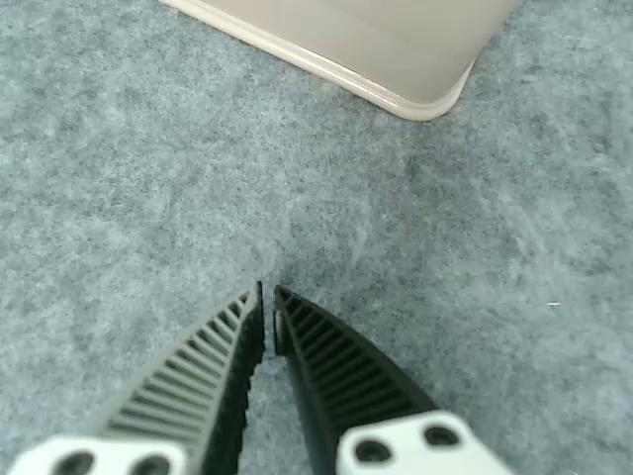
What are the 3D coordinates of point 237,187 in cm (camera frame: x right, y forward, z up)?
(-2.6, 16.2, 1.8)

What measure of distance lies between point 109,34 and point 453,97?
0.427ft

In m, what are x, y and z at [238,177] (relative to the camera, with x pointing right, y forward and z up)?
(-0.025, 0.163, 0.021)

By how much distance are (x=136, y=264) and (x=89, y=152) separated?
1.75 inches

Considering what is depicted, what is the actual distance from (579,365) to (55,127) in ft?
0.671

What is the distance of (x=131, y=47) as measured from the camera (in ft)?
0.549

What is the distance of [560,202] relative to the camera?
0.168 metres

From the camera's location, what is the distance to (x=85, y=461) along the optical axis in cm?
7.2

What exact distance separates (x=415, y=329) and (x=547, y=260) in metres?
0.057

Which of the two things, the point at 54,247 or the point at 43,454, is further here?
the point at 54,247

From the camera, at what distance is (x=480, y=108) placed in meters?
0.171

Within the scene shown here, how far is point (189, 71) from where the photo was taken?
0.549ft

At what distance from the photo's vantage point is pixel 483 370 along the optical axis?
149 millimetres

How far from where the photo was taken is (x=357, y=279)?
15.2 centimetres

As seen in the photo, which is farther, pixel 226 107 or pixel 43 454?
pixel 226 107

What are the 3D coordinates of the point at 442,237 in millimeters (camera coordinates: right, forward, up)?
(49, 162, 0)

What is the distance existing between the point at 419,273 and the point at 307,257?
0.129 ft

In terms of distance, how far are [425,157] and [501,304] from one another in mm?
59

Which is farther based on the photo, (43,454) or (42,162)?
(42,162)

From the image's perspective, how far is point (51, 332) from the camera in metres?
0.151

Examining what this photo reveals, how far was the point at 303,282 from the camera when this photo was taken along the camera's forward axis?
0.157 m
